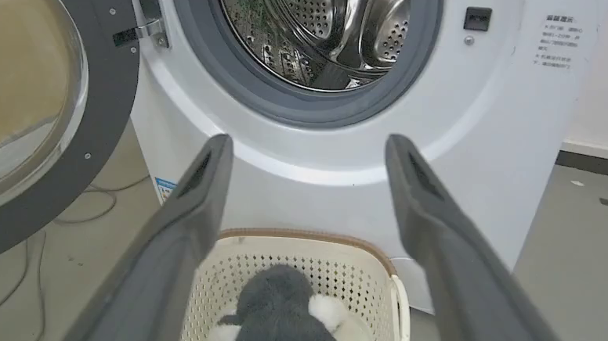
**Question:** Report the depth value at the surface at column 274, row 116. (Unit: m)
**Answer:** The camera is 0.531 m from the surface at column 274, row 116.

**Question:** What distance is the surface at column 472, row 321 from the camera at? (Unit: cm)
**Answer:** Its depth is about 6.7 cm.

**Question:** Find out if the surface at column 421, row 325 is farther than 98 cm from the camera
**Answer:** no

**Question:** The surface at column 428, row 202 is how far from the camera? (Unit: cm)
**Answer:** About 8.7 cm from the camera.

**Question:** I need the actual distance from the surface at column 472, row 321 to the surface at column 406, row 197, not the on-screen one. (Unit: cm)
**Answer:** Straight line: 3.1 cm.

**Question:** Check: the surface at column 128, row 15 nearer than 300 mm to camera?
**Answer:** no

